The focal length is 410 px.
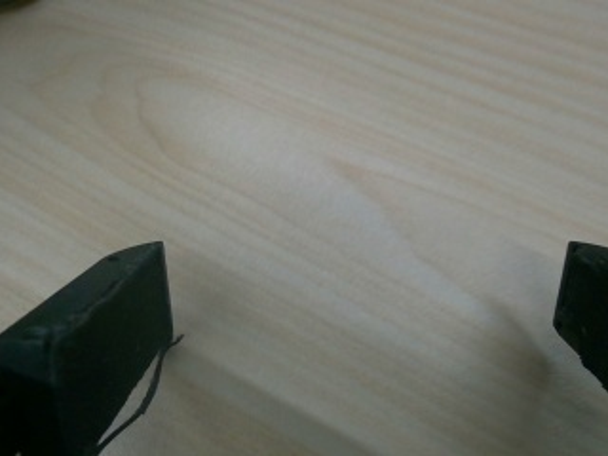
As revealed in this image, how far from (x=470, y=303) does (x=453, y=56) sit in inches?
3.45

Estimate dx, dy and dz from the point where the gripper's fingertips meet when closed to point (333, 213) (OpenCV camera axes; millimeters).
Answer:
(-6, -10, 4)

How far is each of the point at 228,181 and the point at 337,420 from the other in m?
0.07

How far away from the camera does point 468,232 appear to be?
0.11 meters

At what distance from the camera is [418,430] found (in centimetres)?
9.3

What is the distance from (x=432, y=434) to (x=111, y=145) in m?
0.12

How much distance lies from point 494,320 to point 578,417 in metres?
0.03

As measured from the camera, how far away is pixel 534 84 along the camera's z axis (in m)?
0.14

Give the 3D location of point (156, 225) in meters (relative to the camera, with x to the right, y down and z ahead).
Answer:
(-0.040, -0.001, 0.116)

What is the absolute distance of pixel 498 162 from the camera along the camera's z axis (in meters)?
0.12

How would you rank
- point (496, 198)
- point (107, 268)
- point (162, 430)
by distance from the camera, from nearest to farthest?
point (107, 268) < point (162, 430) < point (496, 198)

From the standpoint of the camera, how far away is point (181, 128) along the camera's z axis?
0.13 m

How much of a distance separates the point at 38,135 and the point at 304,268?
0.300 feet

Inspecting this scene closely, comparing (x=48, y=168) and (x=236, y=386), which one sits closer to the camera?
(x=236, y=386)

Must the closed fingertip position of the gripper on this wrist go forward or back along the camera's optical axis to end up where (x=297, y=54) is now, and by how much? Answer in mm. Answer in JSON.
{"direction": "forward", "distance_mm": 30}

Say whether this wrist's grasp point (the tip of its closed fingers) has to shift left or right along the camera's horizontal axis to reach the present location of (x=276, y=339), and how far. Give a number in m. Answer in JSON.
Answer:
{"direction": "left", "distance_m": 0.022}

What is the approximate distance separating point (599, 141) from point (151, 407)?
0.489ft

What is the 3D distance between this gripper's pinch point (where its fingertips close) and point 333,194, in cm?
1.9

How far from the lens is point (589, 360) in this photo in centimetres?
7.5

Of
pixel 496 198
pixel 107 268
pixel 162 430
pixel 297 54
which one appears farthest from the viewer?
pixel 297 54

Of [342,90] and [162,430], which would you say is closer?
[162,430]

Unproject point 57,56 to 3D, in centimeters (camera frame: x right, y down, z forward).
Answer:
(-8.2, -5.8, 14.2)

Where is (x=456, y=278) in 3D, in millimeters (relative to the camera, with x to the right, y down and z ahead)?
(41, 13, 108)

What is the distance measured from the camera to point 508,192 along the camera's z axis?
11.8 centimetres

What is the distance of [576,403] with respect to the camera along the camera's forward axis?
9.5cm

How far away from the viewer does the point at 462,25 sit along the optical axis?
147 millimetres
